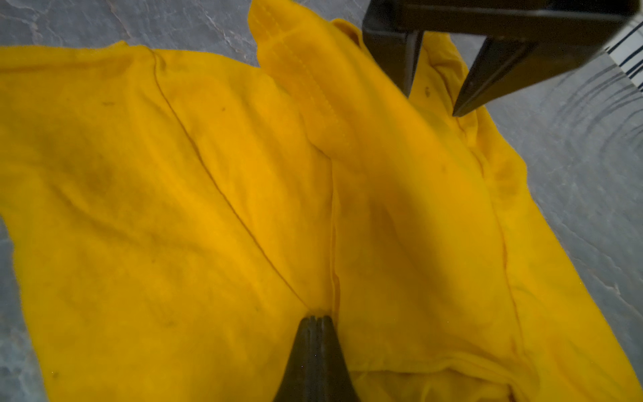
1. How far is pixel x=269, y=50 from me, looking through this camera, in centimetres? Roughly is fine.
10 cm
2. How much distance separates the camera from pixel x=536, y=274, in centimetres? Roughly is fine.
13 cm
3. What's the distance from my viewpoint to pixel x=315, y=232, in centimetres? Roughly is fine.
11 cm
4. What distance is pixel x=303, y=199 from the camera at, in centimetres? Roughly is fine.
11 cm
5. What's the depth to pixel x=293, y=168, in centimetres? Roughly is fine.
11 cm
